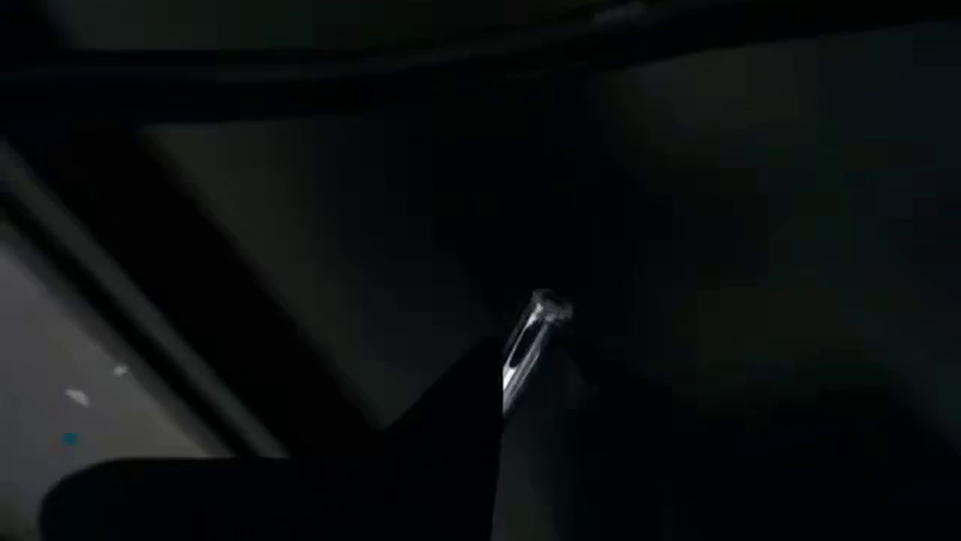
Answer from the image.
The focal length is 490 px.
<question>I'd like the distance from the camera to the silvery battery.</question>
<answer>0.116 m.</answer>
